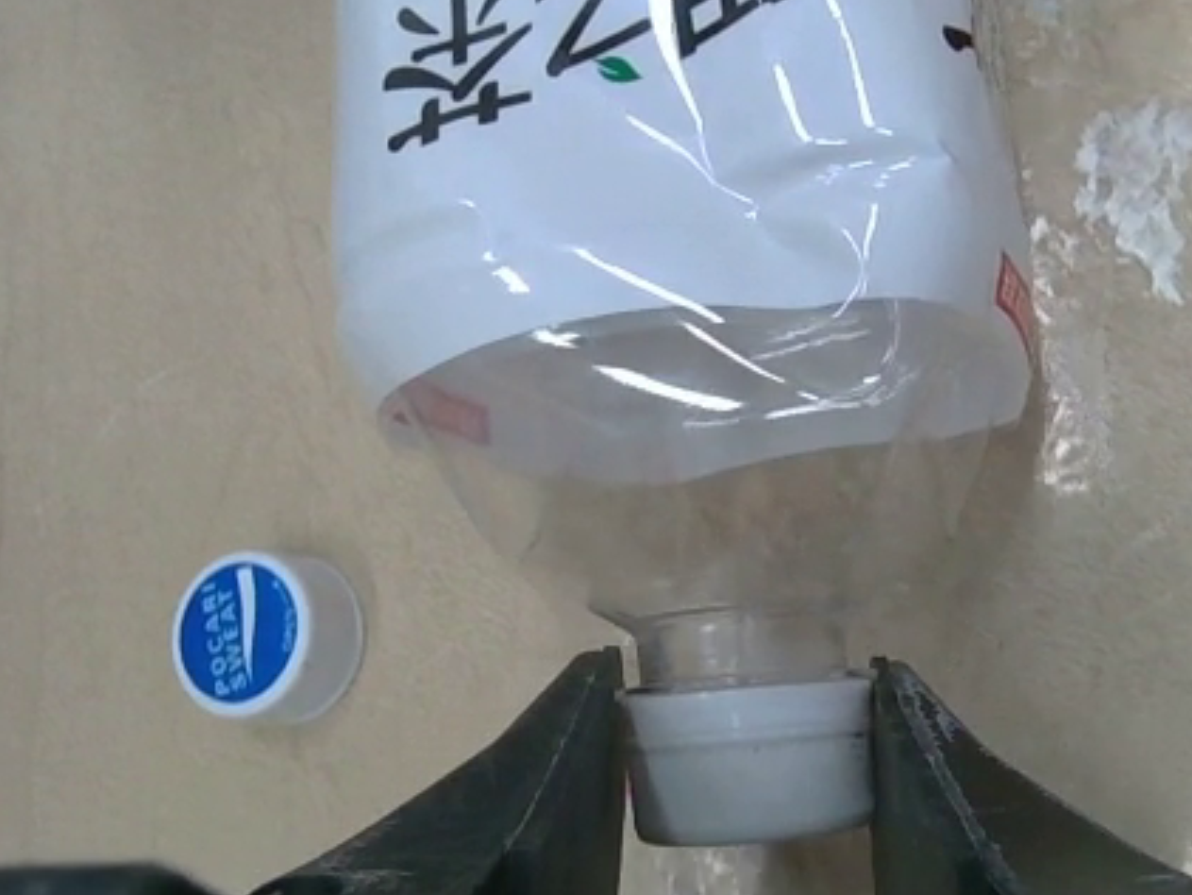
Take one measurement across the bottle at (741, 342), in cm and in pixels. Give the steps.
Physical span ~ 7.8 cm
Opposite edges: (349, 353), (1031, 334)
Span in the image = sqrt((1031 - 349)**2 + (353 - 334)**2) = 682 px
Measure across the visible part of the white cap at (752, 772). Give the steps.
Physical span ~ 1.8 cm
Opposite edges: (746, 687), (757, 843)
Span in the image = sqrt((757 - 746)**2 + (843 - 687)**2) = 156 px
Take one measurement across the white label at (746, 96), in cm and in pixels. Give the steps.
Physical span ~ 7.3 cm
Opposite edges: (339, 128), (980, 79)
Span in the image = sqrt((980 - 339)**2 + (128 - 79)**2) = 643 px
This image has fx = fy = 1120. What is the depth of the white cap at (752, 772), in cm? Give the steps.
Distance = focal length * physical span / span in the image = 1120 * 1.8 / 156 = 12.9 cm
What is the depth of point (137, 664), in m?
0.21
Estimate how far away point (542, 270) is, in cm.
11.6
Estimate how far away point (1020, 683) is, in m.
0.17
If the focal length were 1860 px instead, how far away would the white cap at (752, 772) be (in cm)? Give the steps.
Distance = focal length * physical span / span in the image = 1860 * 1.8 / 156 = 21.5 cm
